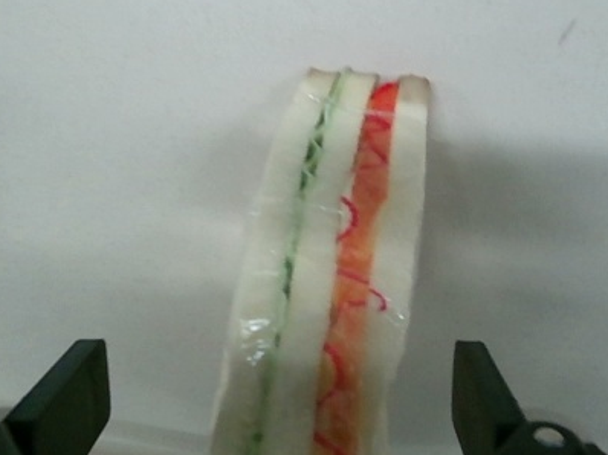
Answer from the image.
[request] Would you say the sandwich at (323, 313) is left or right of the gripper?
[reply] Right
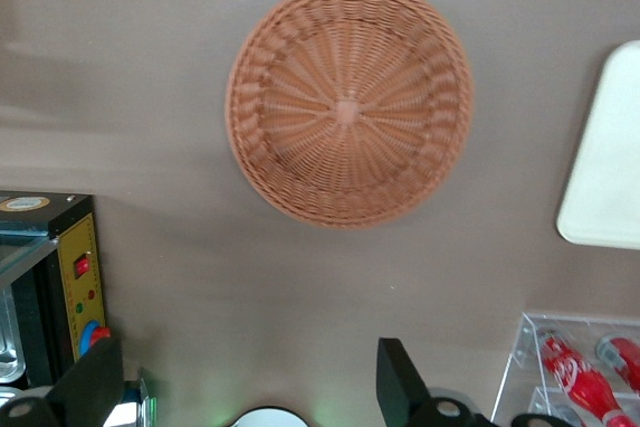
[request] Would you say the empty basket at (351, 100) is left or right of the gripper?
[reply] Right
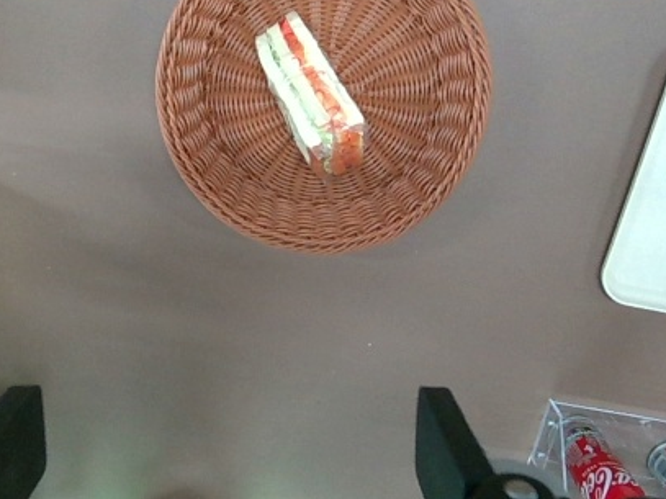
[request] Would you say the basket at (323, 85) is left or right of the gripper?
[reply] Right
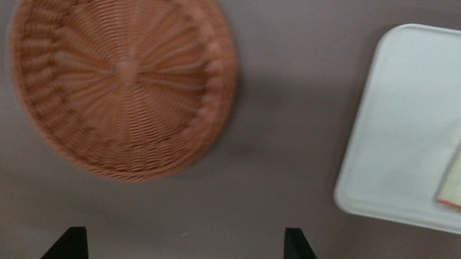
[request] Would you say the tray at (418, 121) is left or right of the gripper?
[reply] Right
